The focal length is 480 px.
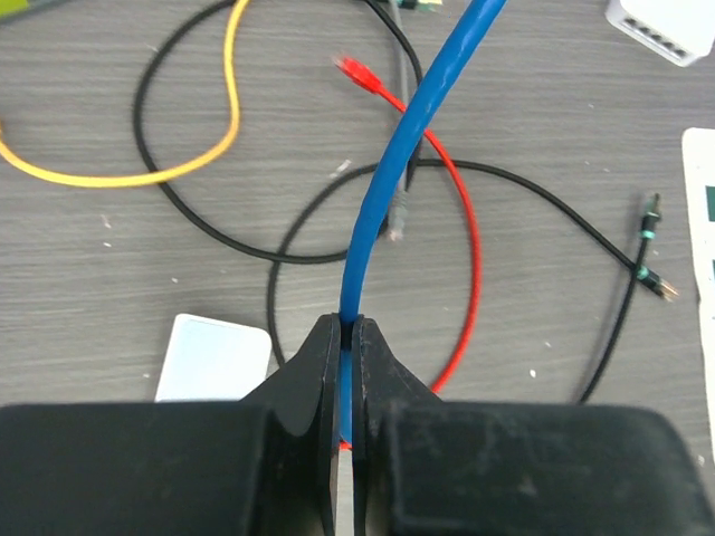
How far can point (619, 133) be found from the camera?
466 millimetres

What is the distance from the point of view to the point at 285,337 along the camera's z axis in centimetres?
37.8

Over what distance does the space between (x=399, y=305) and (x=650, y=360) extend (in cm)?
24.5

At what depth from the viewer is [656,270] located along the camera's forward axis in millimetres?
457

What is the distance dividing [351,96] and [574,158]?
21.7 centimetres

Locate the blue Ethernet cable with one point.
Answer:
(403,155)

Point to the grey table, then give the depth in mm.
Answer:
(12, 290), 341 mm

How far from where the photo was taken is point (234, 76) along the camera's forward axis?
0.392 m

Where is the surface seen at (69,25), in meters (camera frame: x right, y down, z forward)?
(-0.225, -0.190, 0.371)

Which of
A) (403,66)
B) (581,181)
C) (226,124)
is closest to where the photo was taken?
(226,124)

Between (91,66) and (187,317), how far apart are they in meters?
0.213

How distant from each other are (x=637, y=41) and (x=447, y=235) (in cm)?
29.3

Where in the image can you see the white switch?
(666, 25)

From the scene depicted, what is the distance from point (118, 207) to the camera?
1.192ft

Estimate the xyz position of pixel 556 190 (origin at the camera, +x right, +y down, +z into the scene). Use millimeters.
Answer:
(183, -71, 445)

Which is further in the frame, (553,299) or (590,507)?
(553,299)

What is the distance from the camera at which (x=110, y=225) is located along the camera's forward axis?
1.182ft

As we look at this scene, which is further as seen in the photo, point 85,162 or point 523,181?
point 523,181

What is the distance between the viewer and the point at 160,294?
1.188ft

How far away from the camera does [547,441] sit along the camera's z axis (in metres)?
0.033
